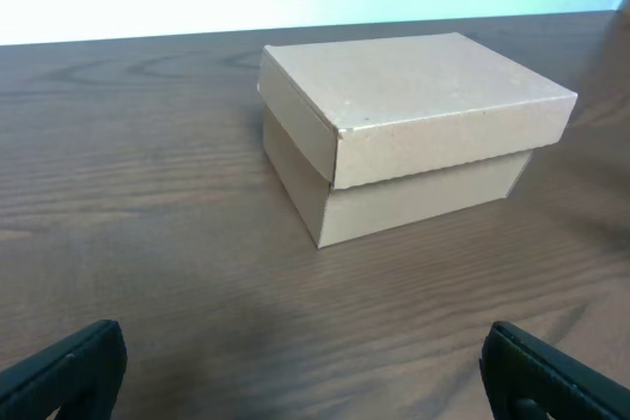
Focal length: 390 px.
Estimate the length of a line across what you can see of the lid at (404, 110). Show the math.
Actual size: about 21.4 cm
Edge pixels: (279, 119), (575, 98)
Size in pixels = sqrt((575 - 279)^2 + (119 - 98)^2) = 297 px
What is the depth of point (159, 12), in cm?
54.4
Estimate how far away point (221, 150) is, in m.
0.369
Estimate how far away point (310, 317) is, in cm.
25.0
